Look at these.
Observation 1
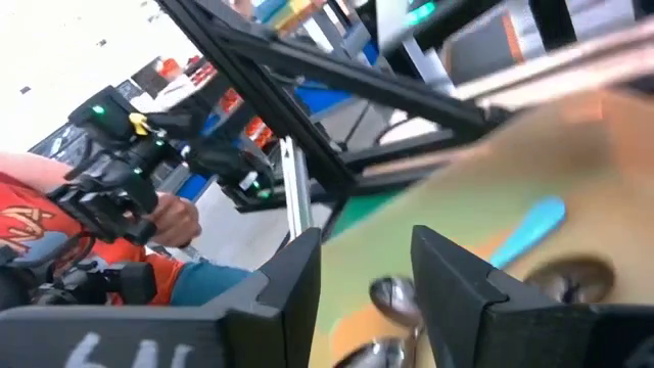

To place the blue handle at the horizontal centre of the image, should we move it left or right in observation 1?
Left.

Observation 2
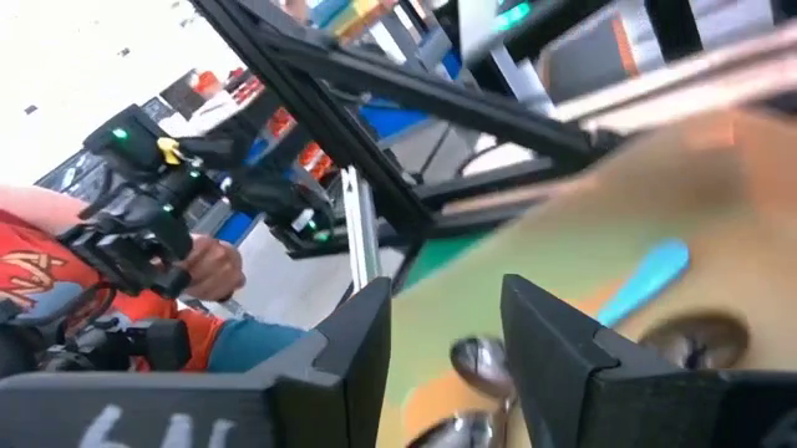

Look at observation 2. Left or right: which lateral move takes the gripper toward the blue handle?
Right.

